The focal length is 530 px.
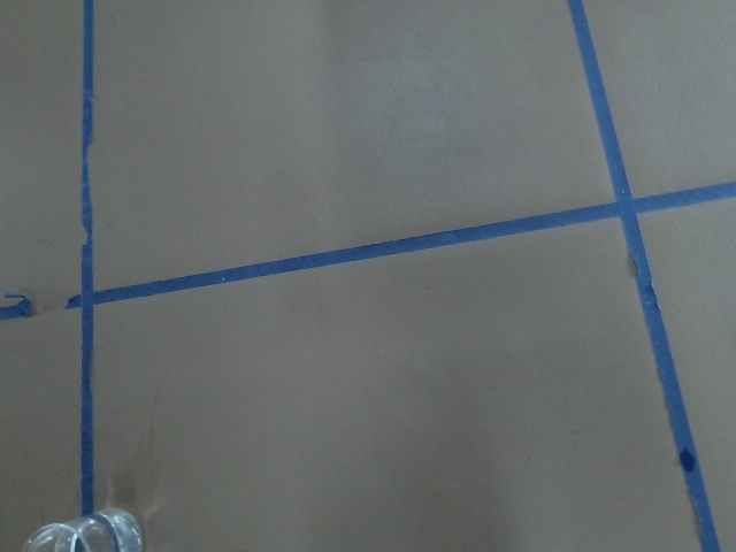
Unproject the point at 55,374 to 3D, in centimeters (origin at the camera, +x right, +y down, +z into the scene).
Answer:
(-24.0, 7.7, 40.6)

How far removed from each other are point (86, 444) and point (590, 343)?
1.191 ft

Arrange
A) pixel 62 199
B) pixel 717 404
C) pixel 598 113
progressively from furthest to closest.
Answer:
pixel 62 199, pixel 598 113, pixel 717 404

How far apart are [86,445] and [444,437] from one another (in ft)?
0.857

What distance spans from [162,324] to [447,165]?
0.242 metres

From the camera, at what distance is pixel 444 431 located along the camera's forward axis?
0.348 metres

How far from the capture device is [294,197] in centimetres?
40.1

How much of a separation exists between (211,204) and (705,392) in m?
0.363

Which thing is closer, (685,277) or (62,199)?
(685,277)

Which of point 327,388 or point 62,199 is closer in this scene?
point 327,388

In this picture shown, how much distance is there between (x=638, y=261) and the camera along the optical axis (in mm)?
348

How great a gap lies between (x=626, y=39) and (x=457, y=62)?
0.120 metres

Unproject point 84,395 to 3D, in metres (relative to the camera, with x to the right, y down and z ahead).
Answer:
(-0.214, 0.091, 0.399)

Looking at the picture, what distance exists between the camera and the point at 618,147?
1.198ft

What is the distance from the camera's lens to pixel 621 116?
0.369 meters

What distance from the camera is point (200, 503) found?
1.204ft

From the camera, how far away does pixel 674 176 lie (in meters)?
0.355

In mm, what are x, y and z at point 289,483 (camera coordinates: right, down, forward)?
(-54, 142, 359)

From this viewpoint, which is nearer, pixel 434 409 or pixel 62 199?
pixel 434 409

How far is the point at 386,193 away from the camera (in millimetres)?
388

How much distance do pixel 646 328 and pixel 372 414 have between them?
0.186 meters

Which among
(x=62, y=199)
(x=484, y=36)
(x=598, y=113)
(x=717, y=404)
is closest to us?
(x=717, y=404)

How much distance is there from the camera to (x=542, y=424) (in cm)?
33.8
